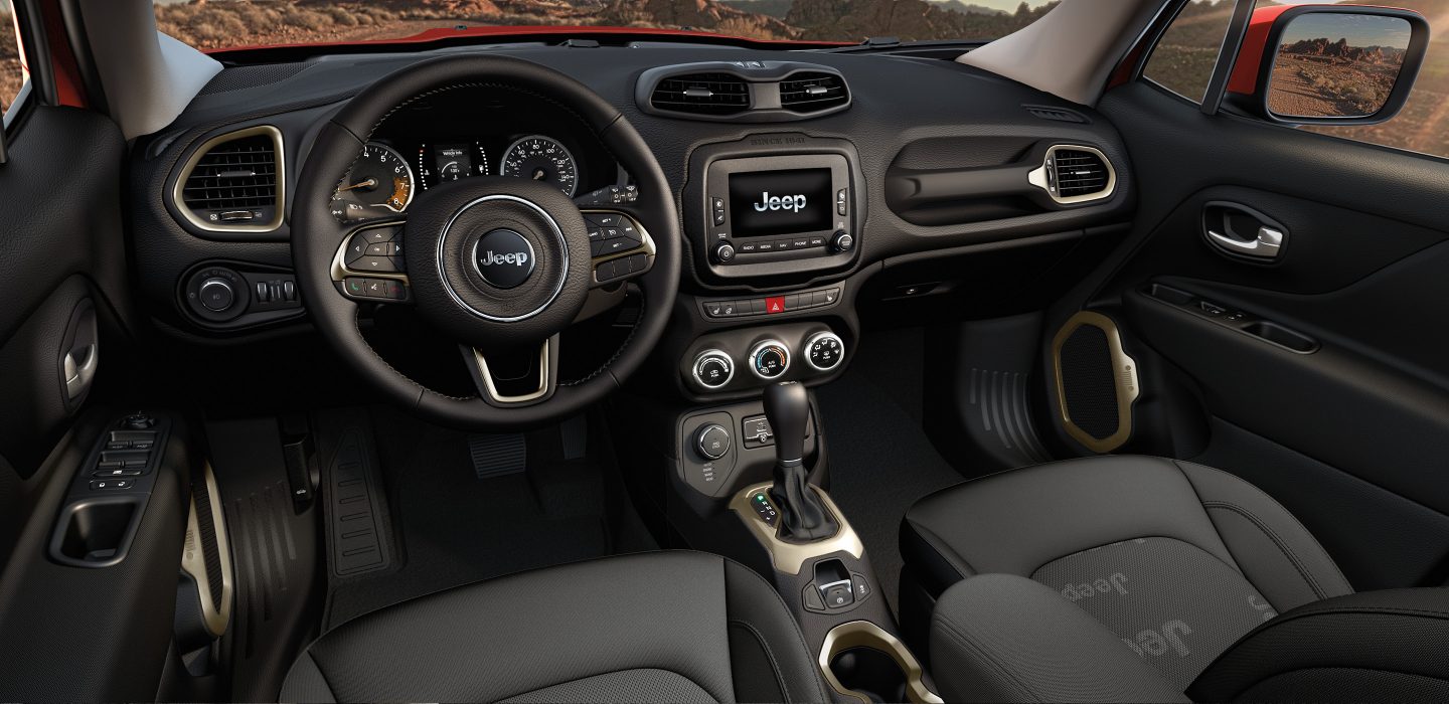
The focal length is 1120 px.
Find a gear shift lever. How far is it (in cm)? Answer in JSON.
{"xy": [793, 467], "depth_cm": 138.3}
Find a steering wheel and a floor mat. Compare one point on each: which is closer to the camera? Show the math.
Steering wheel: pixel (489, 255), depth ~ 107.2 cm
Floor mat: pixel (477, 515), depth ~ 175.1 cm
Depths: 107.2 < 175.1
Closer to the camera: steering wheel
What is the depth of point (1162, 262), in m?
1.616
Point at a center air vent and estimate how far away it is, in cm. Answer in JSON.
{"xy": [743, 91], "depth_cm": 137.0}
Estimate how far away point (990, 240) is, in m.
1.583
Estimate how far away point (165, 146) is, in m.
1.204
